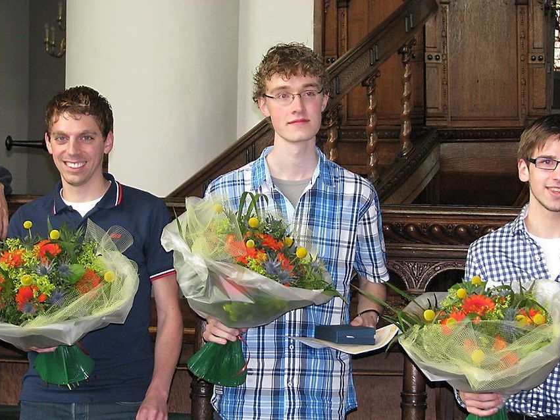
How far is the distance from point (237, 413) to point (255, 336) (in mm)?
205

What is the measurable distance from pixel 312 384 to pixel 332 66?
2.92 metres

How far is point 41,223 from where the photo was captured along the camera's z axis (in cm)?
250

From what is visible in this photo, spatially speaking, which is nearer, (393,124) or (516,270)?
(516,270)

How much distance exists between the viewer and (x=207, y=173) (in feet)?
16.9

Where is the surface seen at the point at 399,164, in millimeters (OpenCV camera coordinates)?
(773, -295, 5602)

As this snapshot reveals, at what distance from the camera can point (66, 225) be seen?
2255 millimetres

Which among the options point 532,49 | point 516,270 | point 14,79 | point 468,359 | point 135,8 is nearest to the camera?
point 468,359

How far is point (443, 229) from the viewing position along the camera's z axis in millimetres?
2920

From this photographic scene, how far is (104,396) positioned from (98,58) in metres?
3.16

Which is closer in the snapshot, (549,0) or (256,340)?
(256,340)

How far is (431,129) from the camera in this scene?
6.67 meters

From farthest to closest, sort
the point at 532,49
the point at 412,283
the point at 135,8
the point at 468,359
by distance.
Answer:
the point at 532,49, the point at 135,8, the point at 412,283, the point at 468,359

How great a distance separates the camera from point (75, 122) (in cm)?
248

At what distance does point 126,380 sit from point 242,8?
4795 millimetres

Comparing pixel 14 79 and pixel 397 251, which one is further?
pixel 14 79

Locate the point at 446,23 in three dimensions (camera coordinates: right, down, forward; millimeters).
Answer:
(1325, -1485, 6903)

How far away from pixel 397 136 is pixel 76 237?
4.96 m

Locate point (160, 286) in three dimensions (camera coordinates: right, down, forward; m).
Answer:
(-0.34, 0.22, 2.45)

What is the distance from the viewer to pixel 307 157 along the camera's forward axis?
2.42m

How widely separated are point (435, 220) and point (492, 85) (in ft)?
13.8

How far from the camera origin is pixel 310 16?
6918 mm

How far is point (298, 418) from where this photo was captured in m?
2.26
